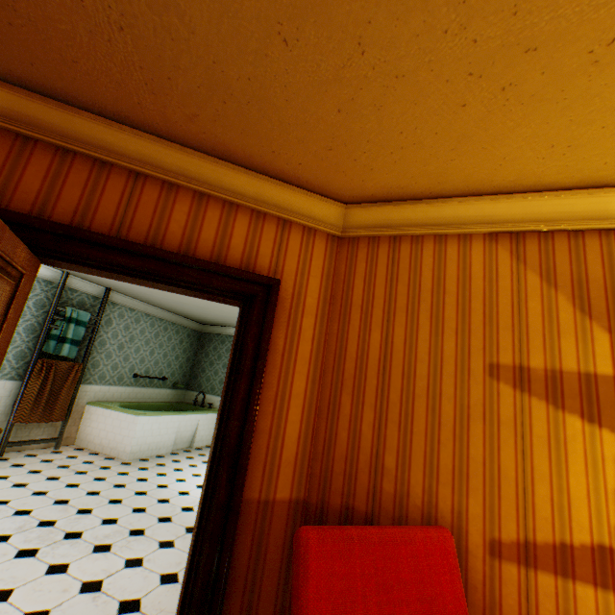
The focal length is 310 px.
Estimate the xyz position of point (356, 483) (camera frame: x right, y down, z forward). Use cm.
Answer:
(31, 112, 195)

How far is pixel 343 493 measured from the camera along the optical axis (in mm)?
1959

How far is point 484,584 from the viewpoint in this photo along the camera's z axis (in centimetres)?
162

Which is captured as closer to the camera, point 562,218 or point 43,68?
point 43,68

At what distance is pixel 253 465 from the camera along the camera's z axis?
1946 millimetres

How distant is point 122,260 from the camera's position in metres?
1.81

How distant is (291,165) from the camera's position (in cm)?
211

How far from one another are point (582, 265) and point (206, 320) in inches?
328

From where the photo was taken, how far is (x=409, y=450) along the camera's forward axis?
1911mm

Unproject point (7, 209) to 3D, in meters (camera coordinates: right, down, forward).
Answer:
(-1.59, -0.52, 1.63)

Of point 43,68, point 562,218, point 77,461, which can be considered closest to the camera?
point 43,68

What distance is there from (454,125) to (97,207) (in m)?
2.13

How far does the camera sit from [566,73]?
4.30ft

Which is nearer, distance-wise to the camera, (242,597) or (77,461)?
(242,597)

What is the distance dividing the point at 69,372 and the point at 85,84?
5.83 meters

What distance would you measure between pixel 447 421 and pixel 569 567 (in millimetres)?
833

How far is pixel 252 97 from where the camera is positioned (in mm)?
1642

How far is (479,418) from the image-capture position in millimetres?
1844

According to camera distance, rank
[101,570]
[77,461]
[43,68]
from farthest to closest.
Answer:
1. [77,461]
2. [101,570]
3. [43,68]

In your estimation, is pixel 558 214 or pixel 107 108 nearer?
pixel 107 108

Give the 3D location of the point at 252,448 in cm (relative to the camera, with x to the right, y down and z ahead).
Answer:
(-35, 90, 196)

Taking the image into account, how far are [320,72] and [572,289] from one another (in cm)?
190

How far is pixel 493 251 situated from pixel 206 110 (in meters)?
2.02
